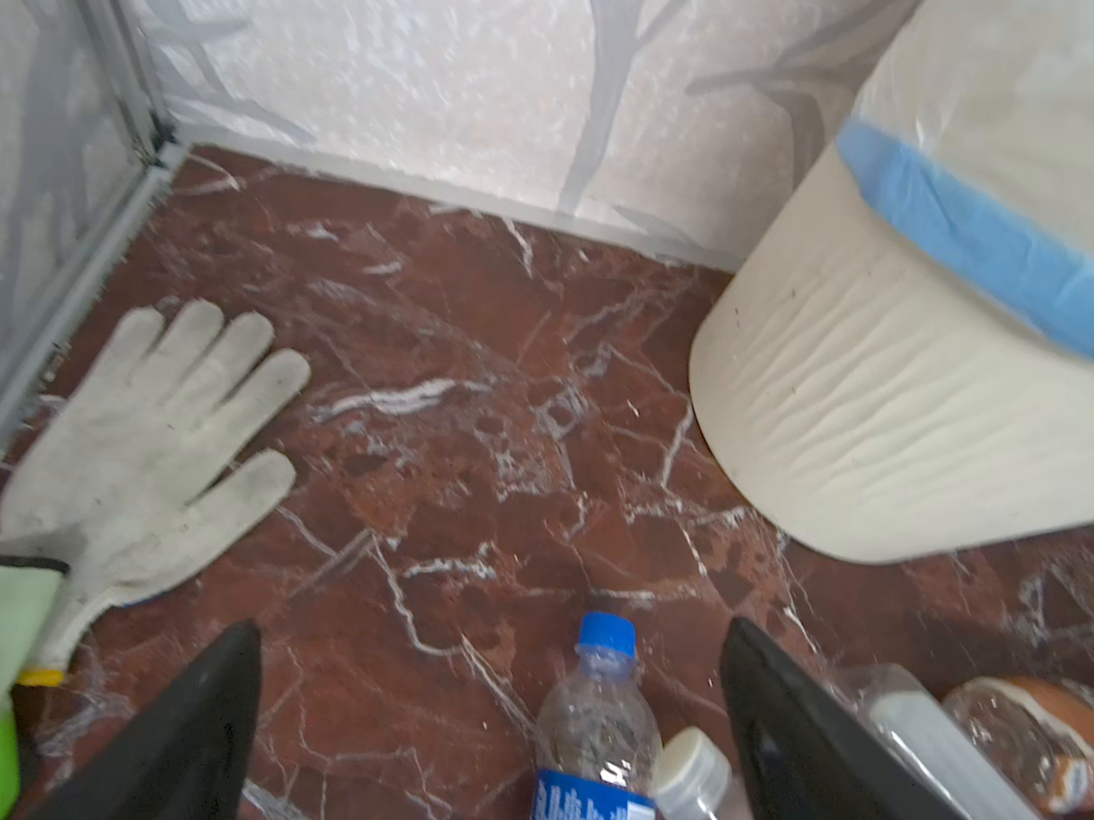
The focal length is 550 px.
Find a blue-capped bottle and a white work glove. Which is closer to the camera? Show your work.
Blue-capped bottle: pixel (598, 737), depth: about 25.8 cm
White work glove: pixel (111, 504), depth: about 30.8 cm
Compare the depths: 25.8 < 30.8
Closer: blue-capped bottle
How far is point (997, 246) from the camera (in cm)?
22.0
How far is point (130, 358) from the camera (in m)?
0.356
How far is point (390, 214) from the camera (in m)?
0.470
